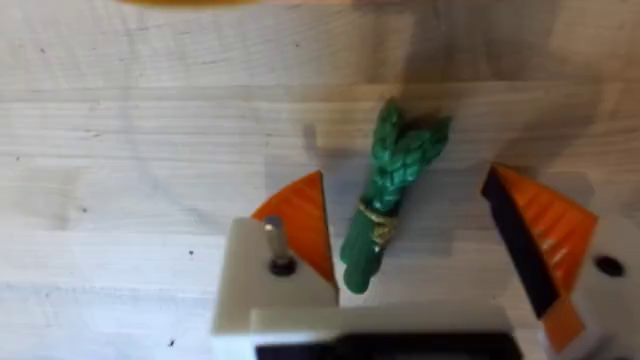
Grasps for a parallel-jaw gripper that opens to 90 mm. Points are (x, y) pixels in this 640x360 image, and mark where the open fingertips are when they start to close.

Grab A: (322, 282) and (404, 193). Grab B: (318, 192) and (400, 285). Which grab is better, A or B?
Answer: B

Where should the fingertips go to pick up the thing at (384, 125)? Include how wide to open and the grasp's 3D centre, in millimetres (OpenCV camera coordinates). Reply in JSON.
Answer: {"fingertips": [[343, 184], [419, 212]], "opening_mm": 44, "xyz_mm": [34, 8, 197]}

